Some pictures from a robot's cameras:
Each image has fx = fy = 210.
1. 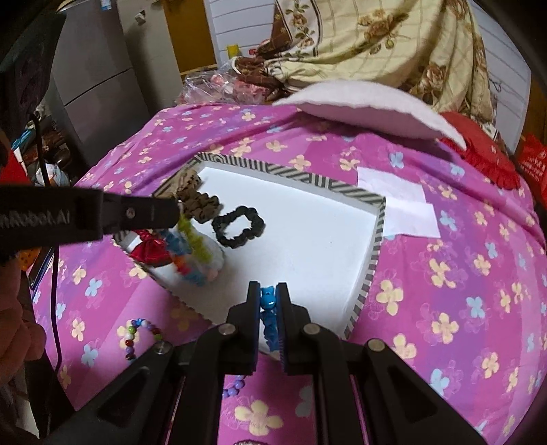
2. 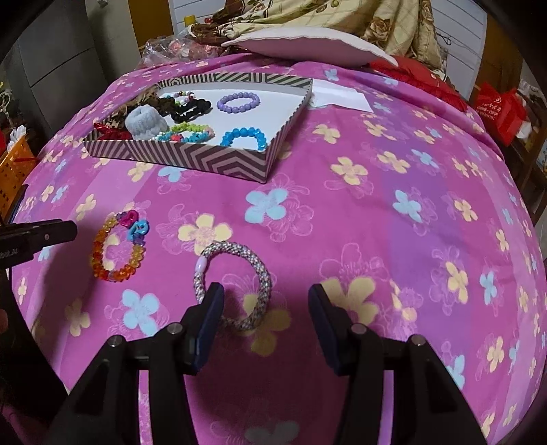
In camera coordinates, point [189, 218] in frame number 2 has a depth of 17.2 cm.
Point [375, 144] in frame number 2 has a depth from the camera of 22.3 cm.
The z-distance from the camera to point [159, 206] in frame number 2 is 18.2 cm.
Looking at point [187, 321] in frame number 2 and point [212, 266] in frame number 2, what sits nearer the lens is point [187, 321] in frame number 2.
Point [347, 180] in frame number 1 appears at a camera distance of 32.1 cm.
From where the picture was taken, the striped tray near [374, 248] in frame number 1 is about 21.0 cm away.
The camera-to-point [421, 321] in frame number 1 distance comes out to 17.0 cm.
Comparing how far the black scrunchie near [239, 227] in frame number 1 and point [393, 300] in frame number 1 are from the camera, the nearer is point [393, 300] in frame number 1.
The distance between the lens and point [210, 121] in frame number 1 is 55.7 cm.
